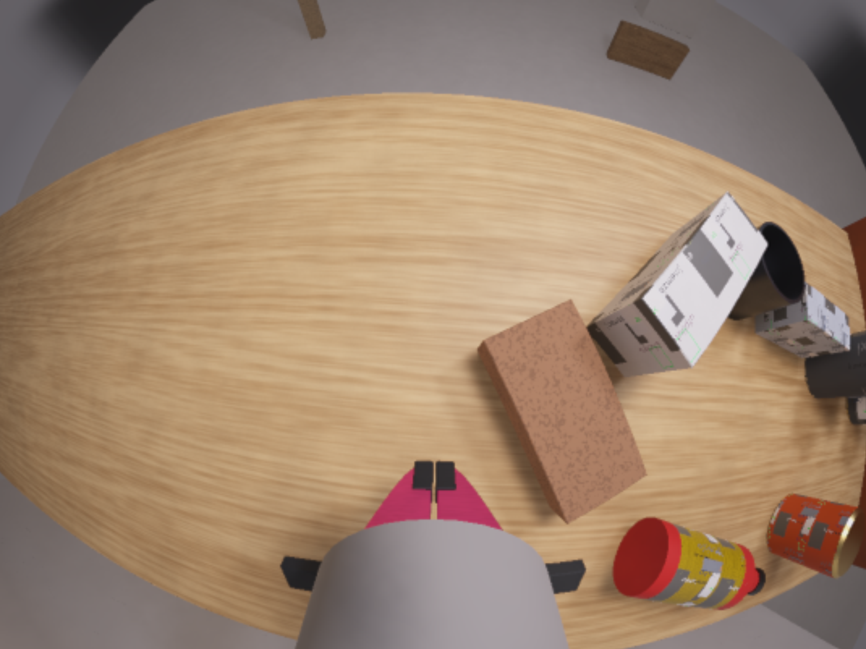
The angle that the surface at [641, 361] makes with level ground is 90°.
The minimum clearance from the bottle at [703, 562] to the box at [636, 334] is 11 cm.
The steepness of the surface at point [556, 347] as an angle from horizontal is 0°.
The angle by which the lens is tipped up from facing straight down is 12°.
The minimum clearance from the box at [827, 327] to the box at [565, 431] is 21 cm.
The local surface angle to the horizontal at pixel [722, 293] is 0°.
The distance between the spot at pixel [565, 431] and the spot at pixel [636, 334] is 8 cm.
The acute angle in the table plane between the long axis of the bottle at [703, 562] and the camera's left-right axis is 24°.
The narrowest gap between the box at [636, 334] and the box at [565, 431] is 2 cm.
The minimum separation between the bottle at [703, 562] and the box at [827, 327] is 21 cm.
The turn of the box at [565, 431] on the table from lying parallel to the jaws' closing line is 64°.
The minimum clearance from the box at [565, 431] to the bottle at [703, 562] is 4 cm.
